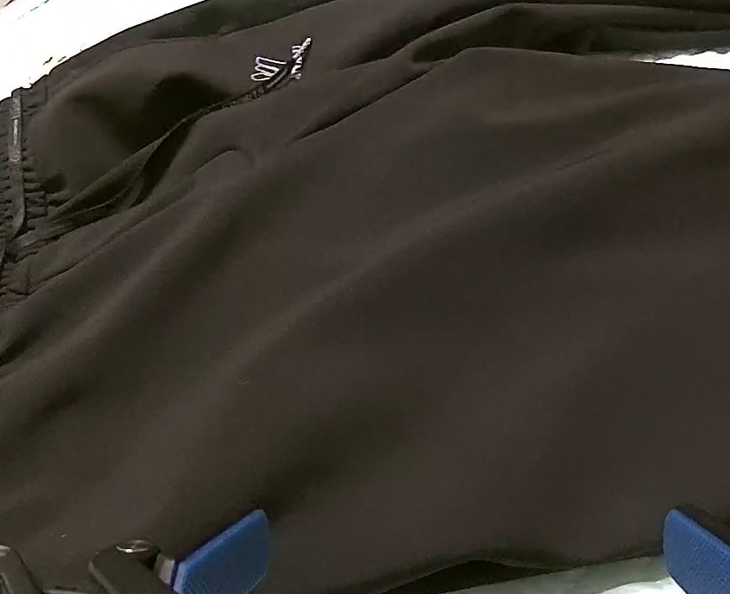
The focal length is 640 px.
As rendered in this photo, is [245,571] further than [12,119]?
No

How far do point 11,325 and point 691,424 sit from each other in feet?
1.03

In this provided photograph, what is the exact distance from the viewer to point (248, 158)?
0.33 metres

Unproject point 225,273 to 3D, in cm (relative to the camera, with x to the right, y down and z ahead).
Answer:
(-6.0, -1.1, 27.3)

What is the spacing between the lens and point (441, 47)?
327 mm

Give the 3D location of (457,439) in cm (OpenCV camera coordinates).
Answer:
(3.0, 4.6, 20.6)

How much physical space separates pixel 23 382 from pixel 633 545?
0.26 m

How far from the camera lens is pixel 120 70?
0.37 meters

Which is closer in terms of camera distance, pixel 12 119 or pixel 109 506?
pixel 109 506

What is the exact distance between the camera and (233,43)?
1.318 ft

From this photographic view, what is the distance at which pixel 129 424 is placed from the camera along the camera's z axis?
0.794 feet

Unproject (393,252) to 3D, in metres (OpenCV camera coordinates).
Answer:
(0.011, -0.017, 0.248)

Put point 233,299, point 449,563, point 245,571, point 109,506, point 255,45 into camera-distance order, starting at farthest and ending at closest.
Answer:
1. point 255,45
2. point 233,299
3. point 109,506
4. point 449,563
5. point 245,571

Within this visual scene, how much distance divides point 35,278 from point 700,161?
13.63 inches

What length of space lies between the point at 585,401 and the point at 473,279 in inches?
2.42

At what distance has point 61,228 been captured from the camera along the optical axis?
356mm

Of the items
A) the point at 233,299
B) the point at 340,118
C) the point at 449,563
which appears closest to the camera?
the point at 449,563

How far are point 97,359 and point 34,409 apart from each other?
0.04 metres

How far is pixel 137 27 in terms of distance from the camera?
42.6 cm

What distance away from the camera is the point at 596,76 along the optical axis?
27.7cm

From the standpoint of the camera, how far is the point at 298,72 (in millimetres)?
376

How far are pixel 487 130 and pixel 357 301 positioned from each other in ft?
0.33
